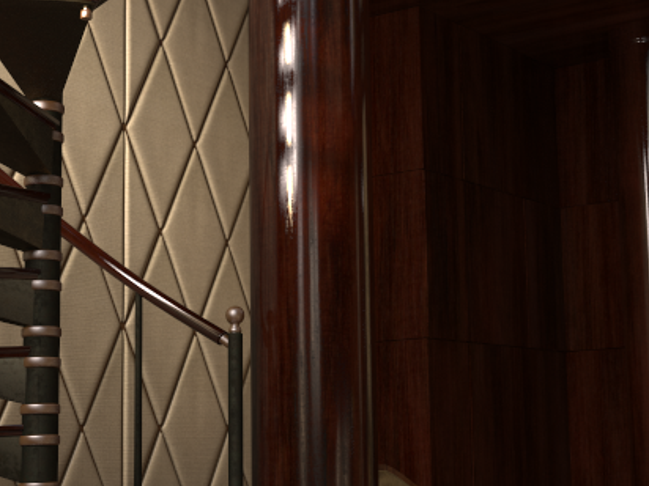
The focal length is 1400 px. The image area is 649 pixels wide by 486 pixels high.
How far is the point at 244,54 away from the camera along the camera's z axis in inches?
184

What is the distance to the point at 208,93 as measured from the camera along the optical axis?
14.7ft

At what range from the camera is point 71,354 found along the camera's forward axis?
3918 millimetres

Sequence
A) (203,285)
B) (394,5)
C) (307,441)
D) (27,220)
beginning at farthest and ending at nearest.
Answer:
(394,5) > (203,285) > (307,441) > (27,220)

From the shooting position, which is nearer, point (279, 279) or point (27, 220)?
point (27, 220)

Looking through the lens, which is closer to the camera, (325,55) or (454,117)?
(325,55)

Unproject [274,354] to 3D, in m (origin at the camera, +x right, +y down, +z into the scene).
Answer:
(-0.12, 0.27, 3.36)

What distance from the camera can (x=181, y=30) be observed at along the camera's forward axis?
4421mm

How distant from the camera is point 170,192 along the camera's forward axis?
14.1 feet

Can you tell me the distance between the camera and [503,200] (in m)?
5.45

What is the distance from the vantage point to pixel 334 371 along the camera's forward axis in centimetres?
333

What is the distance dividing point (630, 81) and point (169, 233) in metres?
2.01

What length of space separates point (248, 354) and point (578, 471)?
1.81 meters

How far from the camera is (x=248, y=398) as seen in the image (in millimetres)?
4493

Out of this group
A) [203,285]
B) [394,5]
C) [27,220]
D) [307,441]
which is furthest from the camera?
[394,5]

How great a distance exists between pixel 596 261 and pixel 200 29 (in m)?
2.08

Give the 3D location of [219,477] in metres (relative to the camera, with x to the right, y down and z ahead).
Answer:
(-0.32, 0.72, 4.34)

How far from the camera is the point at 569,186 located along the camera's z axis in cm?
582

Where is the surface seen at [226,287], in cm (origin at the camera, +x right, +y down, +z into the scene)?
(-31, 14, 446)

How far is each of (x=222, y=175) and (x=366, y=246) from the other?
1.16 m

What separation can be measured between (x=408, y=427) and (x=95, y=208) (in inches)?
58.3

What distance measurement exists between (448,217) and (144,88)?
135 cm

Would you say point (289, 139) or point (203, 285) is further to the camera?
point (203, 285)
